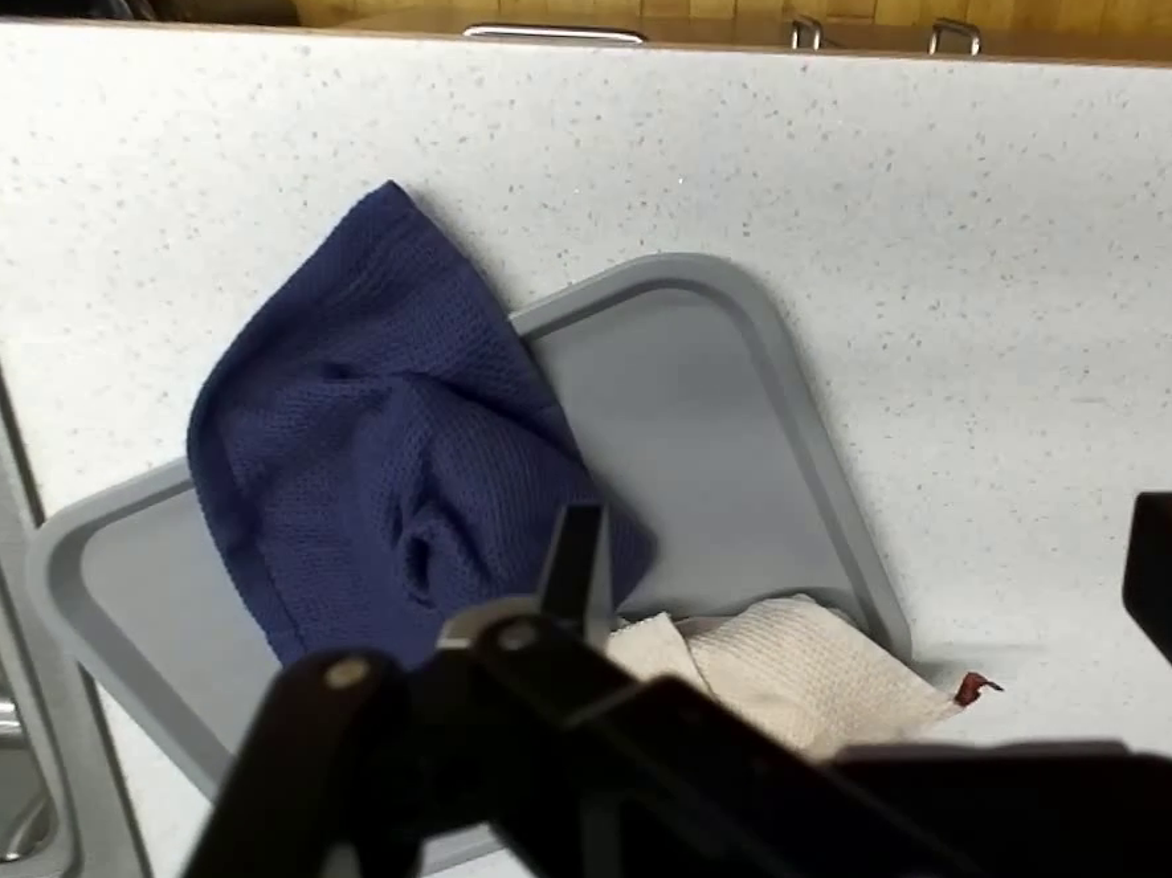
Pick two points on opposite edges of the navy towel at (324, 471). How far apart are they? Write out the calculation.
Actual size: about 18.5 cm
Edge pixels: (215, 539), (524, 349)
Size in the image = sqrt((524 - 215)^2 + (539 - 349)^2) = 363 px
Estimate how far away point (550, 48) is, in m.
0.412
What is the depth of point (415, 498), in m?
0.432
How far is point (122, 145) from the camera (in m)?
0.421
